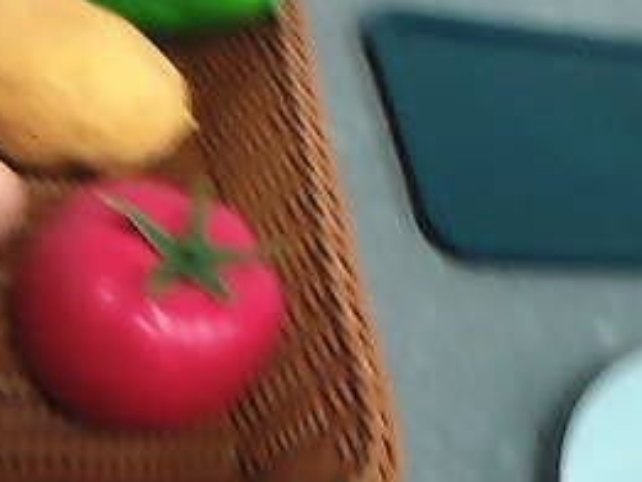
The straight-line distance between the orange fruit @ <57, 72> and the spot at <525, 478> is 22.8 centimeters.
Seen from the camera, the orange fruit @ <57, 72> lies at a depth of 38.4 centimeters.
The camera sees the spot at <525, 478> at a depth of 42.6 centimeters.
